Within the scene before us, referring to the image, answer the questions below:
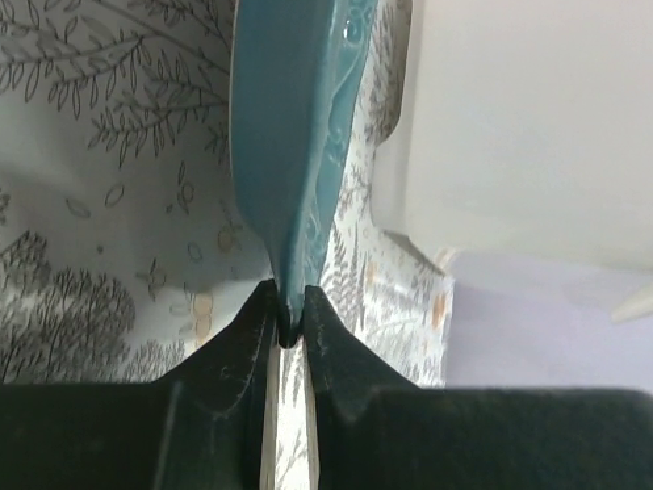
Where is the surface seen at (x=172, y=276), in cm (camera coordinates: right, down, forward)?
(-4.6, 0.9, 15.2)

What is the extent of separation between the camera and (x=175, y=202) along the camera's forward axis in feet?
0.50

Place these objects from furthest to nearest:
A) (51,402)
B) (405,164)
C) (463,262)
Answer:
1. (463,262)
2. (405,164)
3. (51,402)

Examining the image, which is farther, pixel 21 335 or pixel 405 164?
pixel 405 164

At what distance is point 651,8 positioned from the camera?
0.26 m

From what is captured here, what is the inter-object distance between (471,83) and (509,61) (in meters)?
0.02

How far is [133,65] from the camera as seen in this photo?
13.2 cm

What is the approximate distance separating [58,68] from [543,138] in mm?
242

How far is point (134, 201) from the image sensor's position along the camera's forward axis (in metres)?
0.14

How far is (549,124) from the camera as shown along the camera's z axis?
277mm

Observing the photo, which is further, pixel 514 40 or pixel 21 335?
pixel 514 40

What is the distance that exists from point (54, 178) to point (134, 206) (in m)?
0.03

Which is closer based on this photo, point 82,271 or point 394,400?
point 394,400

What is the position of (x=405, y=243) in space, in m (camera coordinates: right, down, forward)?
(0.063, -0.001, 0.421)

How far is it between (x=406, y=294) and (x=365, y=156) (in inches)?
6.40

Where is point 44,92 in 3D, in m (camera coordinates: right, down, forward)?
(-0.062, -0.033, 0.107)

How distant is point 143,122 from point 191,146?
0.84 inches

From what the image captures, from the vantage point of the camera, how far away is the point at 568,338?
65.7 cm

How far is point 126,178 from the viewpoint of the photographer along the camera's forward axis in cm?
13.2

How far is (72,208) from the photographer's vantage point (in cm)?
11.7

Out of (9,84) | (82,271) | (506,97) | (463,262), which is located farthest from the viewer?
(463,262)

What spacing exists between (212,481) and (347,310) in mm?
252

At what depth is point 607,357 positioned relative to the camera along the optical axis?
0.64m
